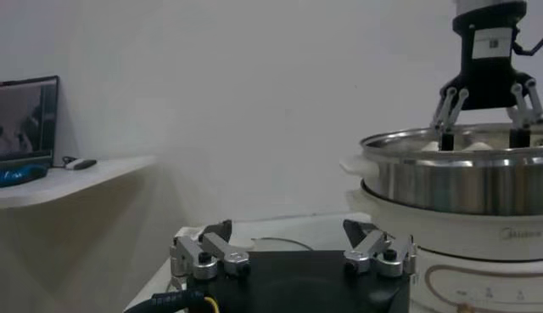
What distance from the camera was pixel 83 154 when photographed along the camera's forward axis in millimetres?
774

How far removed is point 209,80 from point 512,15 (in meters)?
0.591

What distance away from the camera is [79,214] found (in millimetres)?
816

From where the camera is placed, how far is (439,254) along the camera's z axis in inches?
13.93

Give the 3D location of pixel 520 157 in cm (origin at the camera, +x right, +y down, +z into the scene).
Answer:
(26.8, -0.4, 29.9)

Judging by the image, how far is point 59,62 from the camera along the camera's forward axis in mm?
734

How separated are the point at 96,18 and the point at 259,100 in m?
0.465

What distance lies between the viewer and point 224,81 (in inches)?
28.05

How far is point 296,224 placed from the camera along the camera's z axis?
2.355ft

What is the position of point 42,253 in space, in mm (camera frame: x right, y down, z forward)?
(-698, 282, 845)

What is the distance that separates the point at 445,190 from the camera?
334mm

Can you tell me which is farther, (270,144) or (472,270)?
(270,144)

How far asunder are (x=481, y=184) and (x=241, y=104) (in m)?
0.543

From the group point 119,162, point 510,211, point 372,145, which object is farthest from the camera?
point 119,162

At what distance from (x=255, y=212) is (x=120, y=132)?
42.7cm

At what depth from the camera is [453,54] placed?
66.1cm

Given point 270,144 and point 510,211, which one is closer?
point 510,211

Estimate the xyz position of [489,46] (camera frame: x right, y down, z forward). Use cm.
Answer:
(25.5, -13.4, 32.4)

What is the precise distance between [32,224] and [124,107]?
1.531ft

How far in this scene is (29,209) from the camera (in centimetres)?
81.8

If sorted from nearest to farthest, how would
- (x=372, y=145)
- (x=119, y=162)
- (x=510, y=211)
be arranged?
(x=510, y=211)
(x=372, y=145)
(x=119, y=162)

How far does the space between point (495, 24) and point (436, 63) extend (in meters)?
0.388
